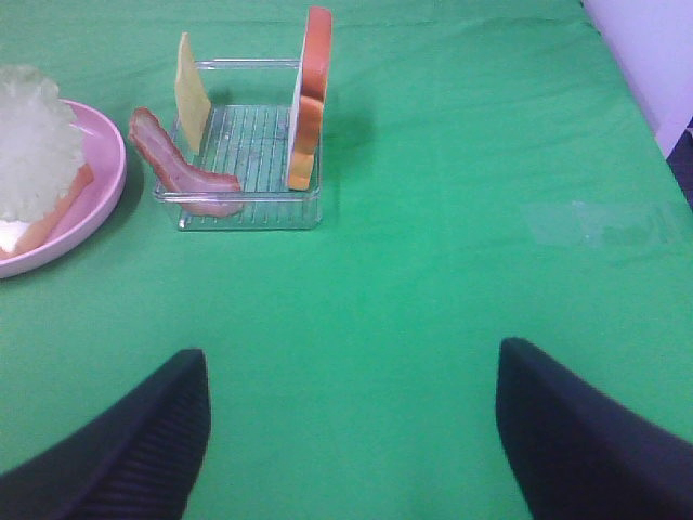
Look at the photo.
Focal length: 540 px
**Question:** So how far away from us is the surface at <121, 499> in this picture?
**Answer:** Close to 7.6 centimetres.

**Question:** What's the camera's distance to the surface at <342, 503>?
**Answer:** Roughly 32.8 centimetres.

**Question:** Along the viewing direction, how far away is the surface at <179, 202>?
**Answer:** I'd estimate 44.2 centimetres.

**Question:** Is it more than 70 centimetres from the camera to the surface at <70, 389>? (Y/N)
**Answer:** N

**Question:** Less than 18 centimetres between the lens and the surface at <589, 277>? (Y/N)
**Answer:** N

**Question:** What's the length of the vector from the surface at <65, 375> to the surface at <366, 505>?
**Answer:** That's roughly 22.3 centimetres.

